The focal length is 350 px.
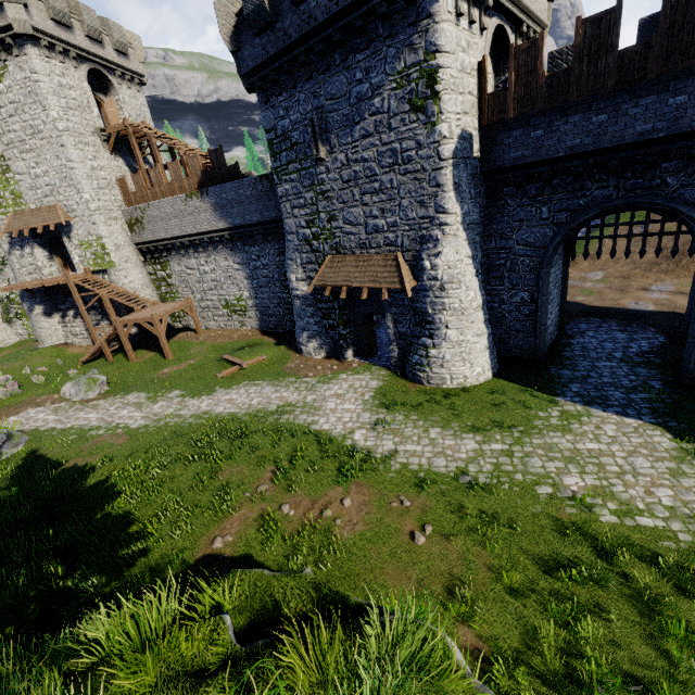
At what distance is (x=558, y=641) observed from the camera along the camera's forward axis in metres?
6.41

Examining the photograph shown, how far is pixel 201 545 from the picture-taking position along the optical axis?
9602 mm

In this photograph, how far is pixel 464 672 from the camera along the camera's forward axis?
3.79 metres

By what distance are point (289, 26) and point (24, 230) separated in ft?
80.5

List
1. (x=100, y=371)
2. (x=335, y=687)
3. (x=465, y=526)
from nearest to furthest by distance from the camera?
(x=335, y=687)
(x=465, y=526)
(x=100, y=371)

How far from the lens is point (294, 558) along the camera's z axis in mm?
8305

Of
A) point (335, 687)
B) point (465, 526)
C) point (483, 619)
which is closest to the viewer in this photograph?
point (335, 687)

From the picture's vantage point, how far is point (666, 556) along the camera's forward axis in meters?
7.19

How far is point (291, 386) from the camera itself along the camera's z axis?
17.8 meters

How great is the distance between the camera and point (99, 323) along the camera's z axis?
27953 mm

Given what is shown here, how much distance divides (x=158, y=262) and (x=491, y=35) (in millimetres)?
26049

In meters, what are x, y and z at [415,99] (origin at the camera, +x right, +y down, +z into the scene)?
(2.40, -8.77, 12.28)

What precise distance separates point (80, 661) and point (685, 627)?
31.7ft

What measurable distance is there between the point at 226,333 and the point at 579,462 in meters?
23.5

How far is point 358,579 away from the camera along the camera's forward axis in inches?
317

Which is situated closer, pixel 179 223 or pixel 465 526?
pixel 465 526

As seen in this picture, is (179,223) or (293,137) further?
(179,223)

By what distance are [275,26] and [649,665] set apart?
21870 mm

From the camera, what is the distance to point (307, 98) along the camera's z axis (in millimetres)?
15078

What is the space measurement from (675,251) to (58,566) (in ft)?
77.5

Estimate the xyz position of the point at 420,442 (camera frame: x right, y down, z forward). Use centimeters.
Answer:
(257, 333, 1216)

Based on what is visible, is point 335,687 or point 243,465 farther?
point 243,465

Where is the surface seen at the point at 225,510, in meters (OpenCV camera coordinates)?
(-3.67, 4.91, 10.44)
